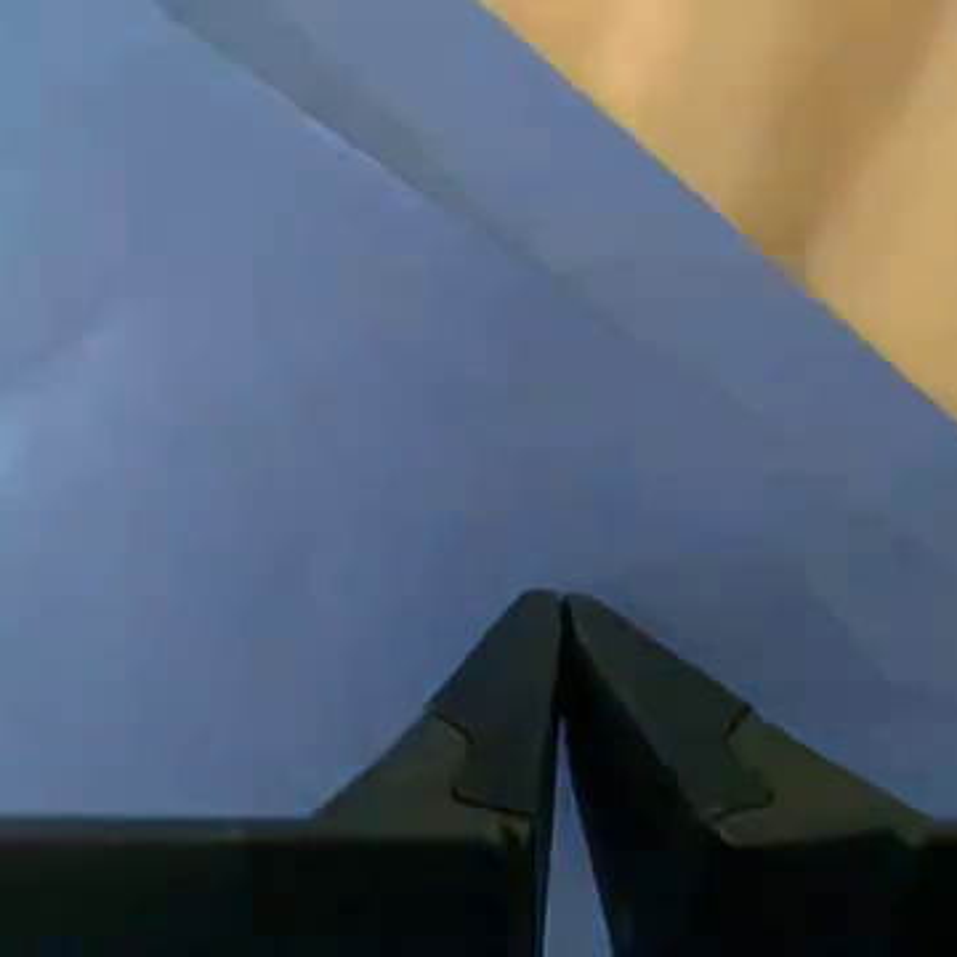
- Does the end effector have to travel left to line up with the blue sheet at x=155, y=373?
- yes
